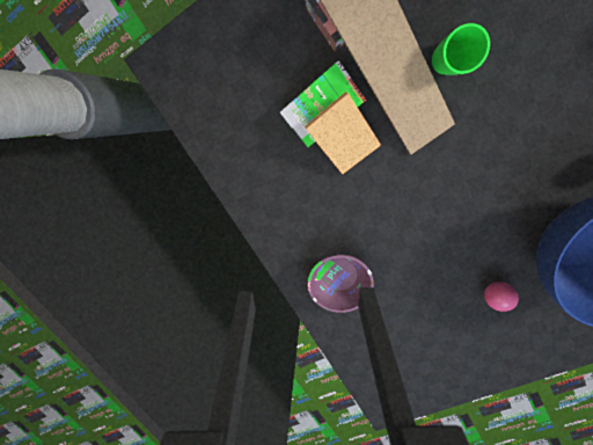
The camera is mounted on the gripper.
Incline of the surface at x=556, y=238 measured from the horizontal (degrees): 83
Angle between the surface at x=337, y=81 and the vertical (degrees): 90
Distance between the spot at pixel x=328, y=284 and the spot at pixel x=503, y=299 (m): 0.252
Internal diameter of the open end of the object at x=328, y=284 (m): 0.091
